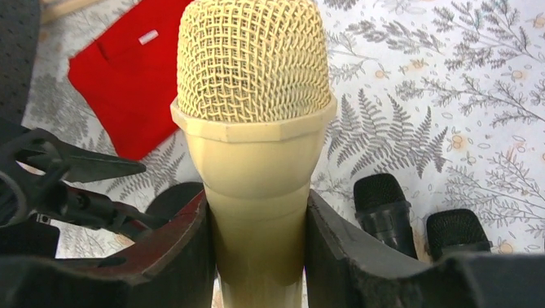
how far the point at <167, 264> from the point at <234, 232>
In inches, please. 1.6 in
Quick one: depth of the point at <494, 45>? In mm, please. 377 mm
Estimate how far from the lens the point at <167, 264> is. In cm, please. 7.2 cm
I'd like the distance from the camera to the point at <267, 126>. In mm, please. 91 mm
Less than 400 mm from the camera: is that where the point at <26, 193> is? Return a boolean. true
